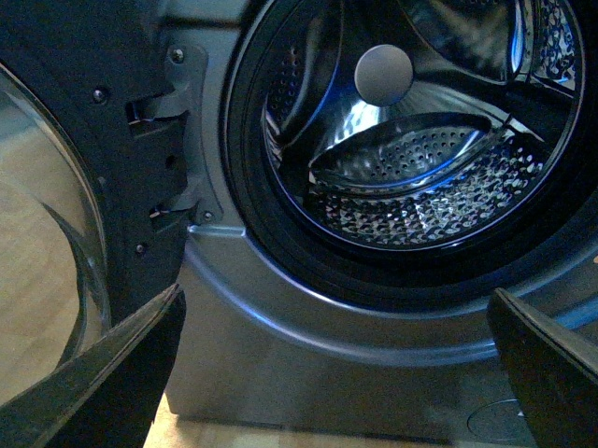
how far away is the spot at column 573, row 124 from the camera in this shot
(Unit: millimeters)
361 mm
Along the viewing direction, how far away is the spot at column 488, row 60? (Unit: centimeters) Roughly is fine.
69 cm
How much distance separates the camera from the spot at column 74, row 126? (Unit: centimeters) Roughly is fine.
22 cm
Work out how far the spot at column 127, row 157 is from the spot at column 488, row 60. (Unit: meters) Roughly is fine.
0.69 m
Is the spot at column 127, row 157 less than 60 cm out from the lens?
yes
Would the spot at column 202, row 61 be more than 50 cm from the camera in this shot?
no
